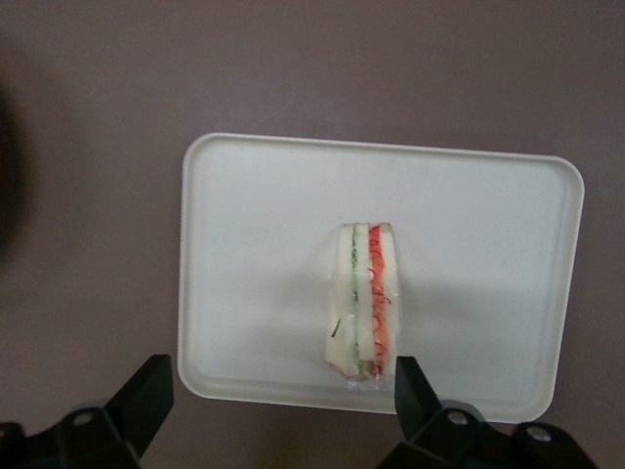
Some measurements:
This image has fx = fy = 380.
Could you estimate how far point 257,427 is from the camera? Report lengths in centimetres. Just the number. 40.1
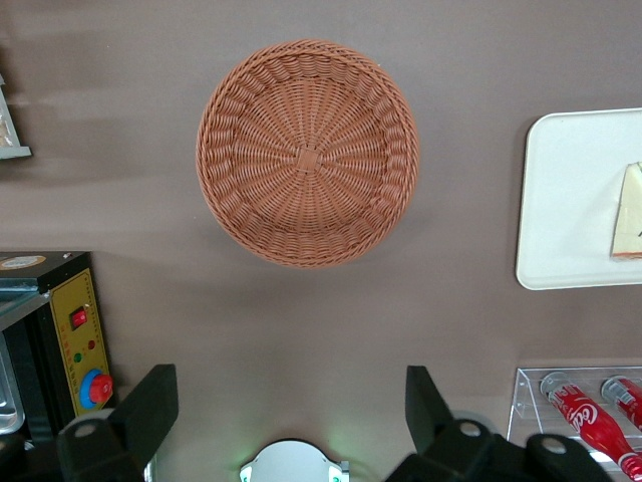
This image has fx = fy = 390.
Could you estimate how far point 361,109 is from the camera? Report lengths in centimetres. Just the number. 52.9
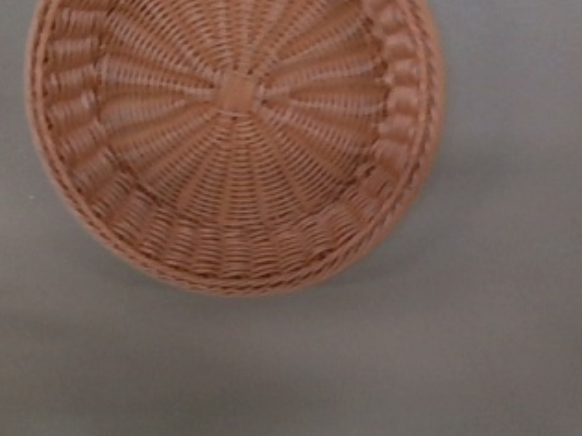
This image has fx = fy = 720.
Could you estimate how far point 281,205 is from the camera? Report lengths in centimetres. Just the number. 56.4
